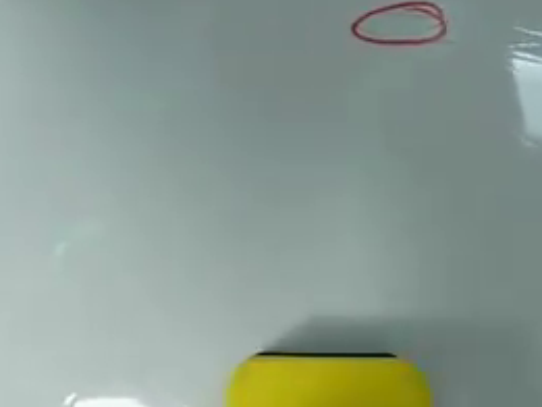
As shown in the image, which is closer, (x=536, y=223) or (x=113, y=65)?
(x=536, y=223)

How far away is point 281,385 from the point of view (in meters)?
0.088

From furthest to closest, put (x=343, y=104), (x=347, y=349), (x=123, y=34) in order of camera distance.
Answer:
(x=123, y=34) → (x=343, y=104) → (x=347, y=349)

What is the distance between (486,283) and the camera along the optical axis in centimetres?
11.9

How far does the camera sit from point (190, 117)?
0.475 feet

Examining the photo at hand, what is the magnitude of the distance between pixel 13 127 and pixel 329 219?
13.1 cm

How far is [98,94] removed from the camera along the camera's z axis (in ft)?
0.504

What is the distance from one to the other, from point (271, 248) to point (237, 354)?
0.032 metres

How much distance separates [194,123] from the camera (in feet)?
0.472

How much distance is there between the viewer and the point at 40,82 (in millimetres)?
161

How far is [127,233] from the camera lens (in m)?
0.136

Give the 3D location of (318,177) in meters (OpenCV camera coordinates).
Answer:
(0.014, -0.008, 0.133)

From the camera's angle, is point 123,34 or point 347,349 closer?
point 347,349

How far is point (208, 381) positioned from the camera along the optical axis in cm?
12.0

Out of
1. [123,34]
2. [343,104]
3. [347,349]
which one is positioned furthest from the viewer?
[123,34]

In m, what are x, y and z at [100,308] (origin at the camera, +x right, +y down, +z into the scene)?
(-0.055, 0.030, 0.130)

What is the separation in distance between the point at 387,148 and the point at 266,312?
0.063m

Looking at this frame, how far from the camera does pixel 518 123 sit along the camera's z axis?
0.133 meters

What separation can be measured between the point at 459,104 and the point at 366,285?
70mm

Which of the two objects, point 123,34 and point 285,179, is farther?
point 123,34

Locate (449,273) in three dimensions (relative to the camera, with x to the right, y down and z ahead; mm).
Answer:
(53, 19, 121)

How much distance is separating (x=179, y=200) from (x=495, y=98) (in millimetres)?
110

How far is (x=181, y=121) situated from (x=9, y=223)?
0.074m
